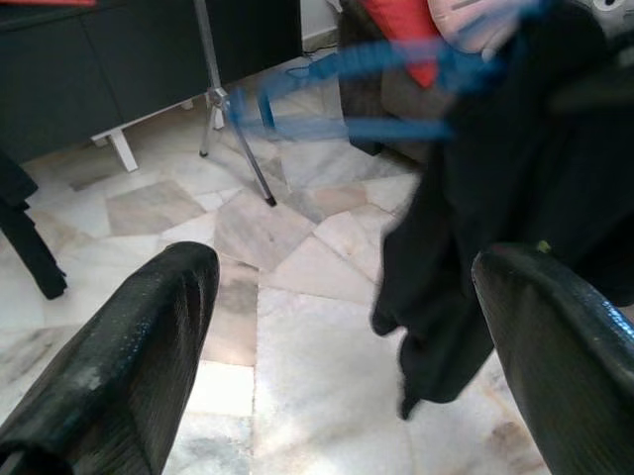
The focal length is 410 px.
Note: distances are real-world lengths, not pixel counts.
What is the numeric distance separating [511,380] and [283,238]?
3.655ft

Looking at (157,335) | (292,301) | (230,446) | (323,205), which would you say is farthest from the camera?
(323,205)

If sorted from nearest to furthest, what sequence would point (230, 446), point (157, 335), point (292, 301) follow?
point (157, 335)
point (230, 446)
point (292, 301)

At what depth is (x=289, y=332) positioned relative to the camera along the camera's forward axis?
38.60 inches

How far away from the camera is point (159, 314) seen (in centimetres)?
6.8

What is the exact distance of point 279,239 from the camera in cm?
118.5

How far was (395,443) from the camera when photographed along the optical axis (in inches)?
32.17

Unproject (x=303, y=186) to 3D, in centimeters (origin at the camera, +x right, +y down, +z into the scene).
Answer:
(-6.1, -16.9, 134.7)

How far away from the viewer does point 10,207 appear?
0.87 metres

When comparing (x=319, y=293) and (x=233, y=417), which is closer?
(x=233, y=417)

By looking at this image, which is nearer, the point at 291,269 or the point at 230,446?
the point at 230,446

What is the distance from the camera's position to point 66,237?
1.18 m

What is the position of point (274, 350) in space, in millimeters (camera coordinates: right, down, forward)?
(-111, 270, 948)

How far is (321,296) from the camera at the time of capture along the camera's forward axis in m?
1.05

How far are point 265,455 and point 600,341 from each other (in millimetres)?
863

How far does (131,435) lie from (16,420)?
15 mm

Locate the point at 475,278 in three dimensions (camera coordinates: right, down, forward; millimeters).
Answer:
(39, 11, 103)

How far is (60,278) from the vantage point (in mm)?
1015

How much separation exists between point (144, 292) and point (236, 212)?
1217mm

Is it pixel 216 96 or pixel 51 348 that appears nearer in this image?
pixel 51 348

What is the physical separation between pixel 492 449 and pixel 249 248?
769 millimetres

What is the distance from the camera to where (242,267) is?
1111mm

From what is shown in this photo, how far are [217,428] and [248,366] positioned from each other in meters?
0.14
